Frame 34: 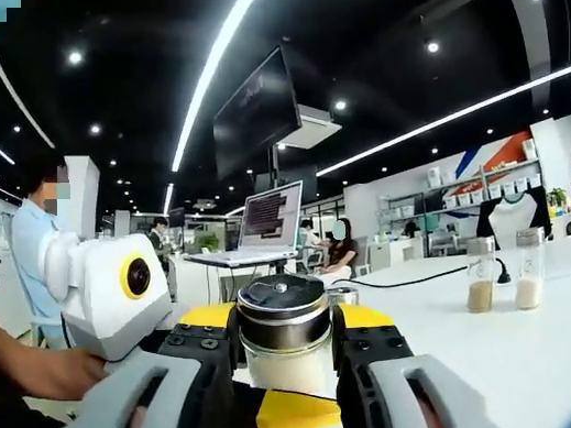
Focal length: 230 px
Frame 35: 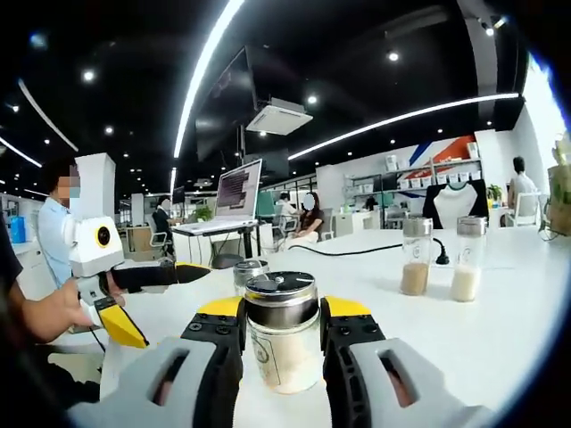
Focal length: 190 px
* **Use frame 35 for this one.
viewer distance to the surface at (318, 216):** 2.50 meters
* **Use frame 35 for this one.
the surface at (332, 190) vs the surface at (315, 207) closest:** The surface at (315, 207)
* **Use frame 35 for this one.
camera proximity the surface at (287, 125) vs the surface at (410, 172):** The surface at (287, 125)
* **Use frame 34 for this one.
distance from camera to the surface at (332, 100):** 3.20 meters
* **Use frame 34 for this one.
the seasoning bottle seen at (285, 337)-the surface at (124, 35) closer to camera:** The seasoning bottle seen at (285, 337)
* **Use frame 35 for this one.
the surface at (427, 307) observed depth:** 0.18 meters
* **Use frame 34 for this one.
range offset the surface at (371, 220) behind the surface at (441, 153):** 1.09 meters
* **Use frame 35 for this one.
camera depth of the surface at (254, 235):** 2.01 meters
